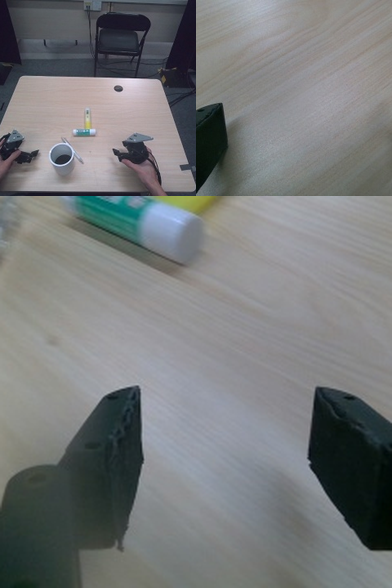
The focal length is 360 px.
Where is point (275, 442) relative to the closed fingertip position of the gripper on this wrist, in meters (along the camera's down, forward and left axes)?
(0.013, 0.029, -0.023)

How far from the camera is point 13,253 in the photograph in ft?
0.717

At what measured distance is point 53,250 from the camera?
0.216m

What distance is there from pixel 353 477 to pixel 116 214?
183 mm

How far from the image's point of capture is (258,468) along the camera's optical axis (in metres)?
0.137

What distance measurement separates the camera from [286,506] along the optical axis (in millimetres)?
128

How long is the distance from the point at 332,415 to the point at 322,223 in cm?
16.4

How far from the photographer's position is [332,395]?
9.3 cm

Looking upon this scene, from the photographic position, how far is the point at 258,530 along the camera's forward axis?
0.411 feet

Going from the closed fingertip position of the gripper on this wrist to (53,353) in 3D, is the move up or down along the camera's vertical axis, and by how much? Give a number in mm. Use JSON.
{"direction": "up", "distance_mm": 25}

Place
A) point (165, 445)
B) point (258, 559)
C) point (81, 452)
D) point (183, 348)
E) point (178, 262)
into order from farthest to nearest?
point (178, 262), point (183, 348), point (165, 445), point (258, 559), point (81, 452)

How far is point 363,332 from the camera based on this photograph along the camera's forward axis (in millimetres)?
165

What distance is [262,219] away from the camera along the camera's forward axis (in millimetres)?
213

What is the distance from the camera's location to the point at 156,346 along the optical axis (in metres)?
0.171

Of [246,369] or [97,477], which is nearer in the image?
[97,477]

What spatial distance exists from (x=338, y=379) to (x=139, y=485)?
95 millimetres

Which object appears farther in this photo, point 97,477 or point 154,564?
point 154,564

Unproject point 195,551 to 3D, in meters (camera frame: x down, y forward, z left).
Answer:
(0.056, 0.124, 0.000)

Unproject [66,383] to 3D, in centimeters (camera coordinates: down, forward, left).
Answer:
(-0.4, 16.5, 6.0)

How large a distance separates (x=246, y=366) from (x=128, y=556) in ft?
0.298

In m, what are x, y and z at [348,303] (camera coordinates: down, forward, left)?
(-0.044, 0.174, -0.075)

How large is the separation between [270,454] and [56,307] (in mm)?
136

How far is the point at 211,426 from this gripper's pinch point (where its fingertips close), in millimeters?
36

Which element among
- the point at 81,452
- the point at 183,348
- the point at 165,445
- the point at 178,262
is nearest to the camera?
the point at 81,452

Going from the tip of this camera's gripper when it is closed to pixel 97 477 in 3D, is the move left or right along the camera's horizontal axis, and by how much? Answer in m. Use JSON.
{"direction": "left", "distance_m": 0.028}

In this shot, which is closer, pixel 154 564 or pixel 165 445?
pixel 154 564
